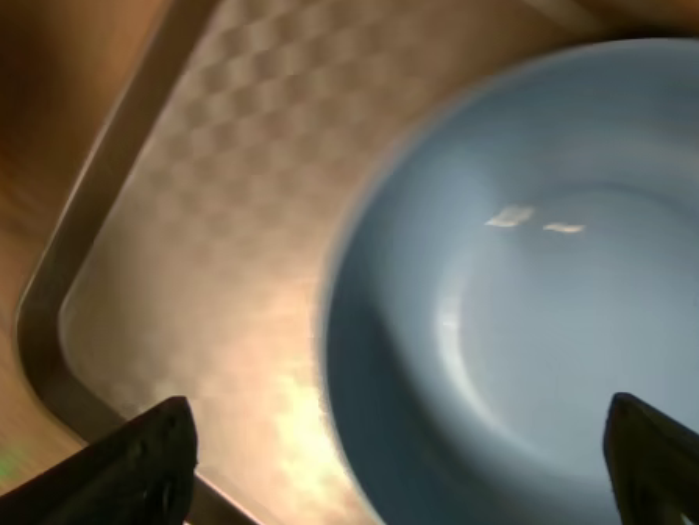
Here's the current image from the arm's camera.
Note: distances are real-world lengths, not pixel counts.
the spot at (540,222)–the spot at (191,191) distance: 0.154 m
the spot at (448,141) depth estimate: 0.202 m
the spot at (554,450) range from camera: 0.214 m
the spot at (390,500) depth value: 0.214 m
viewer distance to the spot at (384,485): 0.214 m
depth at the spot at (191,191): 0.236 m
